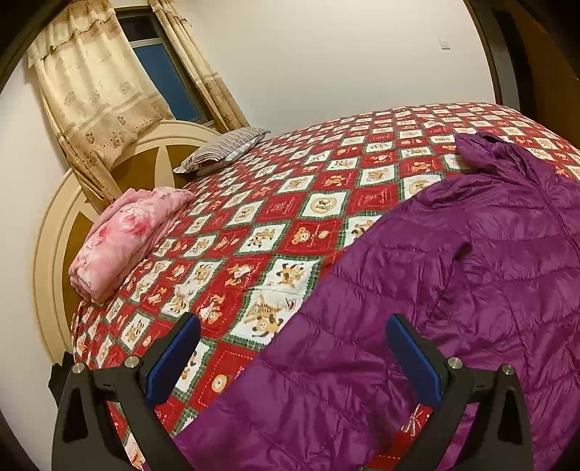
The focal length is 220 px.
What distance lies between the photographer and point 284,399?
0.165m

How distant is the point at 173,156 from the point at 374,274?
141.8cm

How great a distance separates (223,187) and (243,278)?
577 millimetres

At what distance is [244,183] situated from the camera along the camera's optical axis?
28.91 inches

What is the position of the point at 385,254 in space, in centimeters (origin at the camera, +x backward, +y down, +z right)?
(-22.6, 0.5, 10.1)

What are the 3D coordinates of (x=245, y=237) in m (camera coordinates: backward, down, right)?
(-0.437, -0.024, -0.092)

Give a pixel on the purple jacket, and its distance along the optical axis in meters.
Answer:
[453, 297], 0.152 meters

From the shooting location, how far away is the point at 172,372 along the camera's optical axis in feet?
0.243

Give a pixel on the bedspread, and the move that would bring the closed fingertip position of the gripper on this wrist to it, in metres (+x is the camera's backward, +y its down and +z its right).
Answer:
(312, 203), offset (-0.307, -0.127, 0.041)

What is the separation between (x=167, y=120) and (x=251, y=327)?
1.495 meters

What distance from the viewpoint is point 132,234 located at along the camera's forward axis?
22.68 inches

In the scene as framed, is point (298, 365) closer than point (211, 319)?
Yes

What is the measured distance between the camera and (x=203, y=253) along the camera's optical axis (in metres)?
0.461

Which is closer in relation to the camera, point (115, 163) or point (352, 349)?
point (352, 349)

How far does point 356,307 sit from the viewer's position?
0.207m

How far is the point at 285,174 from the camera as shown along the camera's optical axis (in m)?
0.623

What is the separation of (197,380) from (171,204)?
2.307 feet

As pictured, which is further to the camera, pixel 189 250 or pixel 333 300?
pixel 189 250

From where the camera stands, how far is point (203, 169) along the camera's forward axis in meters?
1.205
